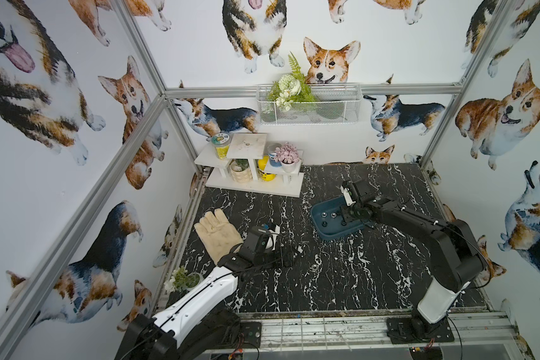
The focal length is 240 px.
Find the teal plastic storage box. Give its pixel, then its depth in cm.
(328, 219), 103.0 cm
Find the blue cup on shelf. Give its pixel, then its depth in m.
(271, 147), 0.985 m
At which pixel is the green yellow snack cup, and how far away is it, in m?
(221, 141), 0.994 m
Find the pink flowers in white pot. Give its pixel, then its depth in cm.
(287, 154), 91.5 cm
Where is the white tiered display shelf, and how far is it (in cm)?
(247, 168), 110.8 cm
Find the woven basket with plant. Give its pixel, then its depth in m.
(241, 172), 1.105 m
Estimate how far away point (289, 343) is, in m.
0.74
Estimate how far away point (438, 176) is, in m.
1.18
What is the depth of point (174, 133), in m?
1.05
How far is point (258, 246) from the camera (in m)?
0.66
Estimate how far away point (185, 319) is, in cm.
44.8
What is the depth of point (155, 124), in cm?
85.1
